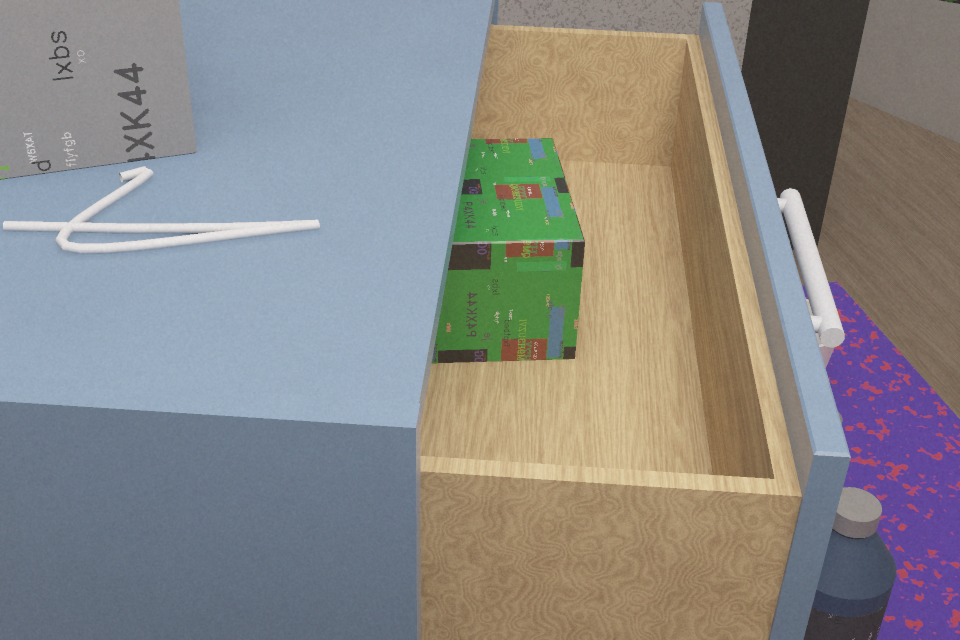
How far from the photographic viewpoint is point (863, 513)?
0.704m

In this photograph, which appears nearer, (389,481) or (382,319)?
(389,481)

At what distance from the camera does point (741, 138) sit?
58.5 cm

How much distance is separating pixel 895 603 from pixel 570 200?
16.94 inches

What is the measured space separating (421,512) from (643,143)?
437 millimetres

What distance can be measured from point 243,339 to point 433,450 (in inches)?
6.54

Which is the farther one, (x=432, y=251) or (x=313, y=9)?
(x=313, y=9)

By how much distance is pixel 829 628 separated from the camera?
0.725 meters

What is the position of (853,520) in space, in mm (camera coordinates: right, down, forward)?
(218, 117, 699)

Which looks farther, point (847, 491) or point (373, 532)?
point (847, 491)

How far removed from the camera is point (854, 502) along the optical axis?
28.02 inches

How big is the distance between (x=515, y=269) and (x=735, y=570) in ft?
0.681

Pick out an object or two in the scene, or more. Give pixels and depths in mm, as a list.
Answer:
- bottle [853, 574]: 709 mm

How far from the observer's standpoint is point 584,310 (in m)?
0.655

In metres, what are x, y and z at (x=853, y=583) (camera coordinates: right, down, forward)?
(0.221, 0.156, 0.709)

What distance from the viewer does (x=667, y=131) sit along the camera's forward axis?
0.788 meters

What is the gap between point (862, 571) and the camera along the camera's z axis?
0.709m

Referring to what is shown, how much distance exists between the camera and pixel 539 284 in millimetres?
589
